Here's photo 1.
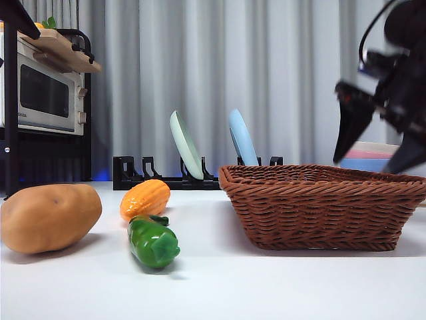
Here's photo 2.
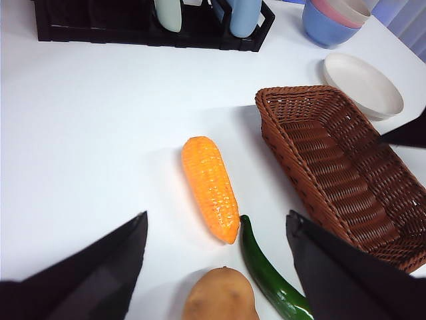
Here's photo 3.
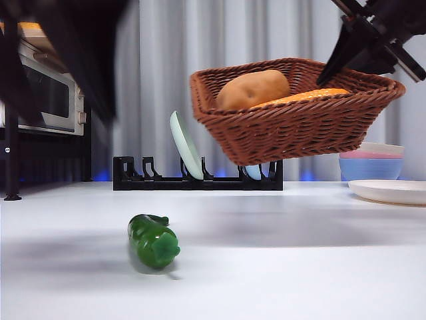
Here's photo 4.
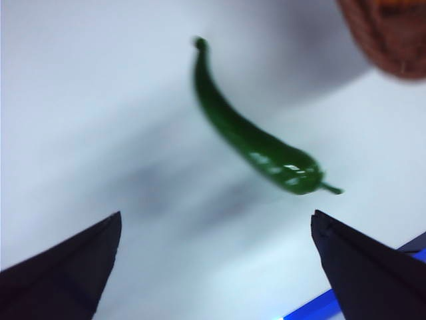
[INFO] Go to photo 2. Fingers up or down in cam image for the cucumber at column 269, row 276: down
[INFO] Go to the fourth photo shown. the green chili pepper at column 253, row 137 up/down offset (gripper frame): 1 cm up
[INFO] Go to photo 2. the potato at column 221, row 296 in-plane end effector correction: 0 cm to the right, then 12 cm down
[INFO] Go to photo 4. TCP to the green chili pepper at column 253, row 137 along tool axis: 10 cm
